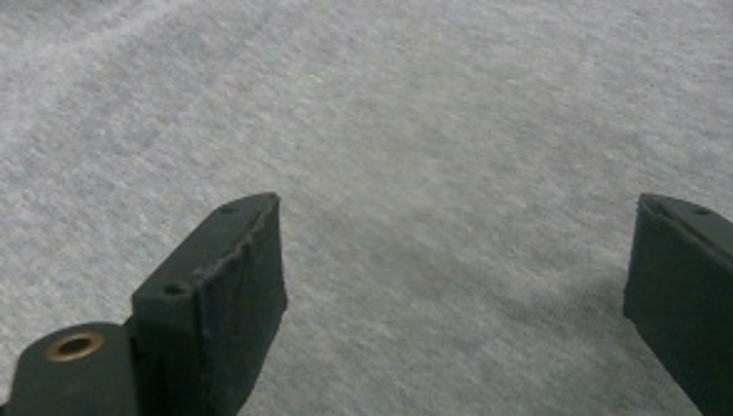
<question>Tell me how far into the scene the surface at (x=173, y=145) sits, measured from the camera.</question>
<answer>~14.8 cm</answer>
<question>Say which is more distant from the camera: the surface at (x=11, y=242) or the surface at (x=547, y=297).</question>
<answer>the surface at (x=11, y=242)</answer>
<question>If I drew a straight line from the surface at (x=649, y=407) to the surface at (x=627, y=188), how long would it be?</question>
<answer>~4.9 cm</answer>
<question>Please tell me whether the surface at (x=627, y=188) or the surface at (x=649, y=407) is farther from the camera.</question>
<answer>the surface at (x=627, y=188)</answer>
